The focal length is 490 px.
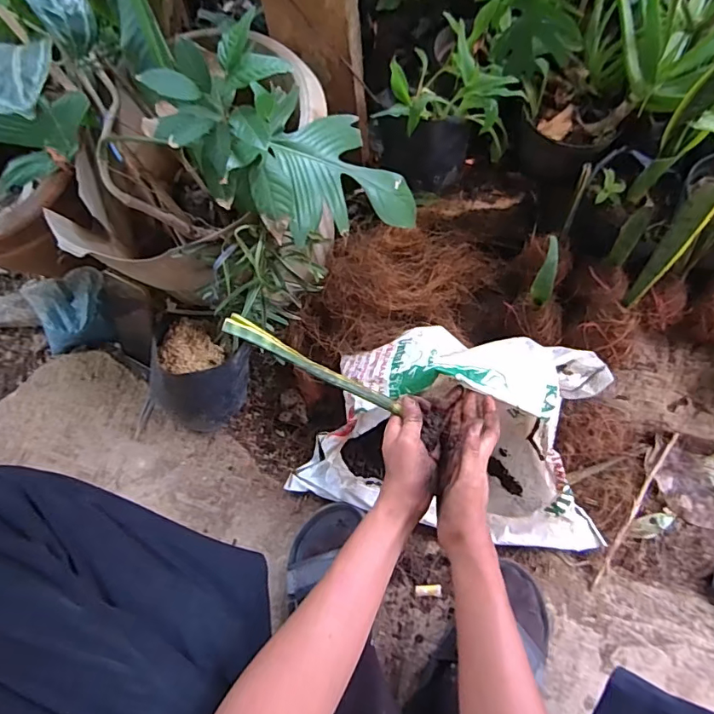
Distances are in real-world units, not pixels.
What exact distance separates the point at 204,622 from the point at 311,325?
1.303ft

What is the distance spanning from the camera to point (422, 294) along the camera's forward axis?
0.671 meters

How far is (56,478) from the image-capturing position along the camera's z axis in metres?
0.463

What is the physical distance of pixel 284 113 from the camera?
538 millimetres

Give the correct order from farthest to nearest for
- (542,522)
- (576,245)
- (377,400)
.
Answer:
(576,245), (542,522), (377,400)

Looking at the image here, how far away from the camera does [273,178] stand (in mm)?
504

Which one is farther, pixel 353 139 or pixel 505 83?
pixel 505 83

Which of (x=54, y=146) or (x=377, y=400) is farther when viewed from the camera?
(x=54, y=146)

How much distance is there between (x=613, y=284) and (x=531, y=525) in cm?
34.7

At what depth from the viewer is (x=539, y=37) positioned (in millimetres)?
687

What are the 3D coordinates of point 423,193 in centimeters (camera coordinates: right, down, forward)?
(10.1, -24.9, 75.3)

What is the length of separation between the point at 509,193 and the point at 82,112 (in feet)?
2.049

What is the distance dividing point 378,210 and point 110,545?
44.1 centimetres

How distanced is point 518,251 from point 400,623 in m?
0.558

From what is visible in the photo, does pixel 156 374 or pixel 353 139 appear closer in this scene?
pixel 353 139

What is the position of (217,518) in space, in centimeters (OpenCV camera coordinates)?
(-19.0, 22.1, 67.3)

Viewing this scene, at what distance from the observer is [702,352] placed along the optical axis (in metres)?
0.742

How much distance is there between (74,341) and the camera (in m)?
0.798

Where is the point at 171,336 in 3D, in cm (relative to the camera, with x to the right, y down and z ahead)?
(-25.5, -2.9, 67.7)

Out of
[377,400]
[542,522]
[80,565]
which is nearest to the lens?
[80,565]

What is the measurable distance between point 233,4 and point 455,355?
1.064 metres

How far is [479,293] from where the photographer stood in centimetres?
77.3

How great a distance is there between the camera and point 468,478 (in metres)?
0.464
